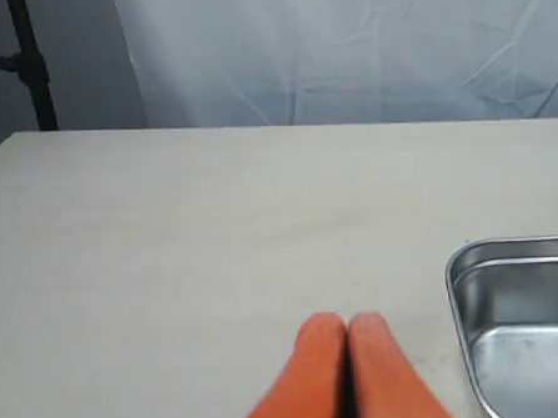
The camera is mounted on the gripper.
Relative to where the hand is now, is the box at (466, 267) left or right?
right
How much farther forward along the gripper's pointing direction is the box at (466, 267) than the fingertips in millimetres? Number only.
232
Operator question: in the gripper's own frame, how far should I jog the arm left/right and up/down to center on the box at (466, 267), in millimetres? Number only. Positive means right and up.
[75, -98]
